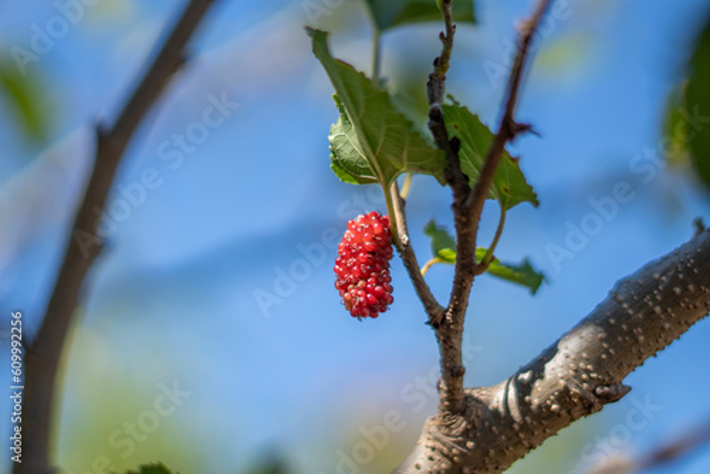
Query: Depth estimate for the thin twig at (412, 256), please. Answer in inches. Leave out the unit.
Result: 9.7
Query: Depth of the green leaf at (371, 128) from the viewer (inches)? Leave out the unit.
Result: 9.5
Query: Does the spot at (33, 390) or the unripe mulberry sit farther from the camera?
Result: unripe mulberry
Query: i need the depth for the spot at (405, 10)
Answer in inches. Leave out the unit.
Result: 11.4
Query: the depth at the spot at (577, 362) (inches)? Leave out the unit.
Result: 9.7
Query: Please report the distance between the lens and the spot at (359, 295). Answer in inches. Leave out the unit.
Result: 10.2
